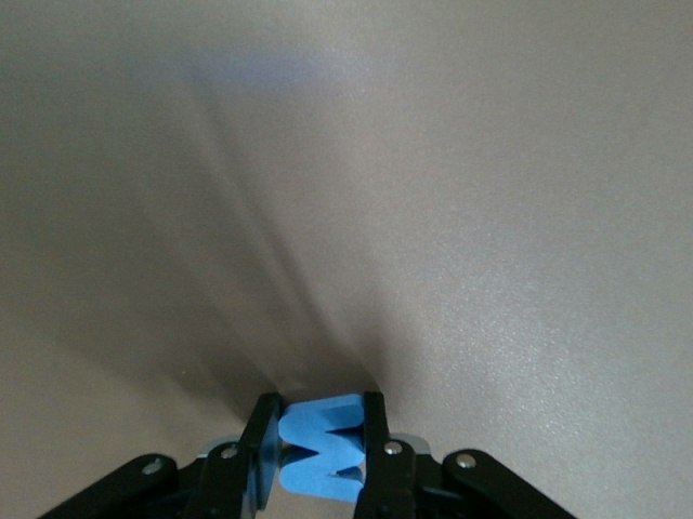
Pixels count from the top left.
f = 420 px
**Question:** Check whether the distance from the camera to the spot at pixel (341, 321) is below 11 centimetres. Yes or no?
**Answer:** No.

**Question:** Check whether the distance from the camera to the spot at pixel (0, 196) is below 27 centimetres. Yes or no?
**Answer:** Yes.

**Question:** Check whether the distance from the camera to the spot at pixel (330, 108) is below 40 centimetres. Yes or no?
**Answer:** Yes.

**Question:** Check whether the distance from the camera to the spot at pixel (95, 47) is below 30 centimetres. Yes or no?
**Answer:** Yes.

**Question:** Check whether the distance from the camera to the spot at pixel (485, 461) is below 30 centimetres. Yes or no?
**Answer:** Yes.

**Question:** Check whether the distance from the camera to the spot at pixel (62, 322) is below 7 centimetres. Yes or no?
**Answer:** No.

